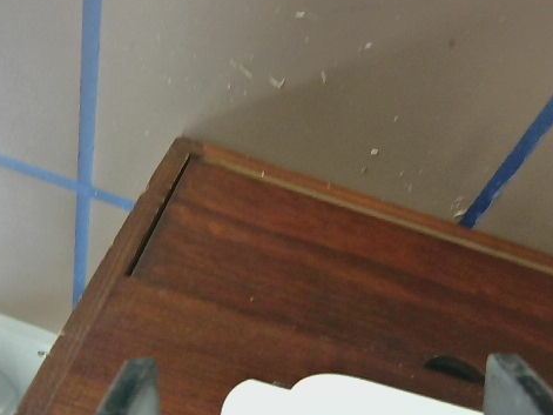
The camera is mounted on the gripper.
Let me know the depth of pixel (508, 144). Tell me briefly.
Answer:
About 29.2 cm from the camera.
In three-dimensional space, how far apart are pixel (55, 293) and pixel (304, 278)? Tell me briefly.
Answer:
Roughly 28.0 cm.
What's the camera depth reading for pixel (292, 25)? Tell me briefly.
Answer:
Maybe 27.4 cm.
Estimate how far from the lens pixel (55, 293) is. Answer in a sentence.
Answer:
It's roughly 46.4 cm from the lens.
